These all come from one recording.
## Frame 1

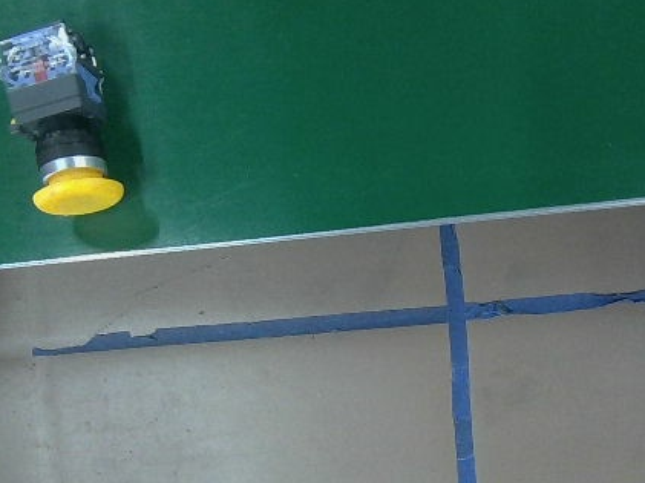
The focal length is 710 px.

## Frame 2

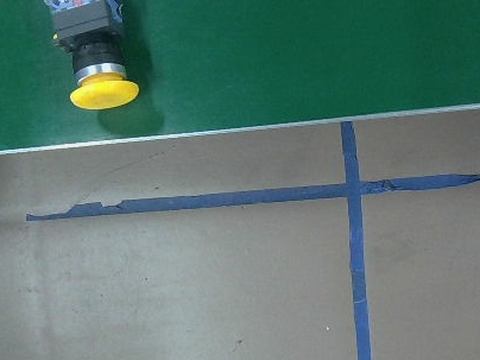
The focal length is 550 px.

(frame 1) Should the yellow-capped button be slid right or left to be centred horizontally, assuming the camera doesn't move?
Right

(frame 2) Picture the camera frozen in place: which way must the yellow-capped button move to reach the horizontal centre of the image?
Right

